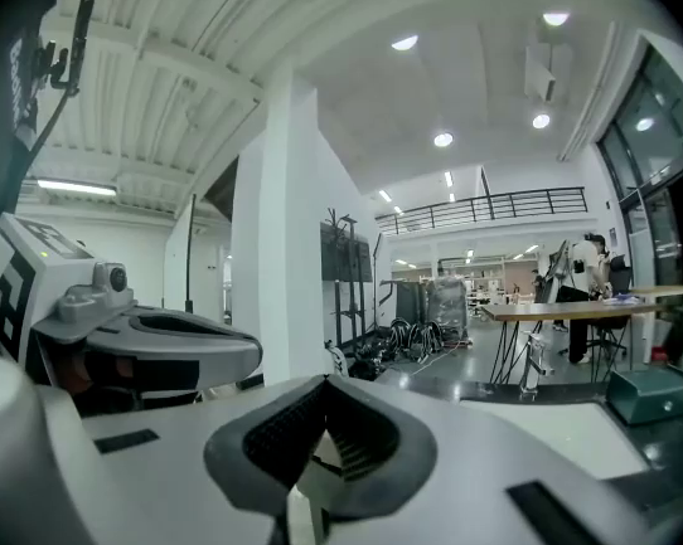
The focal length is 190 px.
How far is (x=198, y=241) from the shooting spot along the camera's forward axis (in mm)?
3315

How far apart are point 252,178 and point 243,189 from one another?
146mm

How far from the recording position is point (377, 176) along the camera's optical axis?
6860 millimetres

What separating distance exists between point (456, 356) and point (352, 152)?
6.092 meters

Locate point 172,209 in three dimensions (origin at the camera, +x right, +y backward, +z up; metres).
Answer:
(-3.181, -2.761, 1.244)

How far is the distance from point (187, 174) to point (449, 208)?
6991 millimetres

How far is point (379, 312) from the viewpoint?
10.326 feet

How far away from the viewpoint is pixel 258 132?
4.700 feet

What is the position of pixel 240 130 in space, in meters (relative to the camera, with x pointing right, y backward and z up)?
(-0.888, -1.360, 1.298)

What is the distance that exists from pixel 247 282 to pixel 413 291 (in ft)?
8.730

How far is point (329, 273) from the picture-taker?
78.50 inches

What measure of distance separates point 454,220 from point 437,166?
199.3 centimetres

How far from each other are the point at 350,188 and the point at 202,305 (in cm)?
366.6

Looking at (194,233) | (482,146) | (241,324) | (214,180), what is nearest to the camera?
(241,324)

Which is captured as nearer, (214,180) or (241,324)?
(241,324)

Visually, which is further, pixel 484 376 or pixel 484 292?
pixel 484 292

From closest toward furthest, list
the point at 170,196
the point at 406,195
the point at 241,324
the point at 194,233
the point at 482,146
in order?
the point at 241,324
the point at 170,196
the point at 194,233
the point at 482,146
the point at 406,195

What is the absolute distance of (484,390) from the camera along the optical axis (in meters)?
0.452

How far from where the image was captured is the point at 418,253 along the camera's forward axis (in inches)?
275.55

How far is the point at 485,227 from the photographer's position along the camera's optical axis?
5055 millimetres

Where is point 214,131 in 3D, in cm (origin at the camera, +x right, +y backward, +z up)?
(-131.1, -151.9, 152.3)

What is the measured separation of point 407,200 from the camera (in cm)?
824.6
